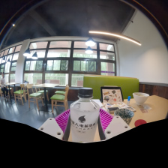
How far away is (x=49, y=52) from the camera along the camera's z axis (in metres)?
2.561

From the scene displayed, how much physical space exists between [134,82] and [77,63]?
2399 millimetres

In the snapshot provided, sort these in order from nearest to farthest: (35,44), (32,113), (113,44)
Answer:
(32,113)
(35,44)
(113,44)

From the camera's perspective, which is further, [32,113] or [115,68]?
[115,68]

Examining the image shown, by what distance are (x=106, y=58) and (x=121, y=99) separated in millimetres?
2920

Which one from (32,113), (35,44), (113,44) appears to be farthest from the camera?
(113,44)

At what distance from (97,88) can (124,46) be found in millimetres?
2404

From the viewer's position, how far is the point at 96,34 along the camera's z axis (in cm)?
245.9

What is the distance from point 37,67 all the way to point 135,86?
12.132 feet

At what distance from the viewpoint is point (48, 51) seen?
8.341 feet

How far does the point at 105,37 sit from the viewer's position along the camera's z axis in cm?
267.1

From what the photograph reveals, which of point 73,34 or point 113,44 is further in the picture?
point 113,44

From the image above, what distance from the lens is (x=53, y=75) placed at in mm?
2691

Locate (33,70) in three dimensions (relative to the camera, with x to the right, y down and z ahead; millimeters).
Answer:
(-2437, -609, 2368)

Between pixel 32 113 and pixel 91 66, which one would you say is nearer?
pixel 32 113

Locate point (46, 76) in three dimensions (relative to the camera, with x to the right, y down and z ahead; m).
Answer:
(-1.742, -0.307, 2.614)

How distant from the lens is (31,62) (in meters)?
2.275

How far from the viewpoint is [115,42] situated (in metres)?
2.824

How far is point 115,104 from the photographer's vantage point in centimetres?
52.2

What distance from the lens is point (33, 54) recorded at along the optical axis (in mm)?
1743

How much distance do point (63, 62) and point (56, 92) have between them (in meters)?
1.424

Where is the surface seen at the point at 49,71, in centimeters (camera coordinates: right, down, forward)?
(-155.8, -54.1, 263.8)

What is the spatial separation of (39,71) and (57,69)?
0.913 metres
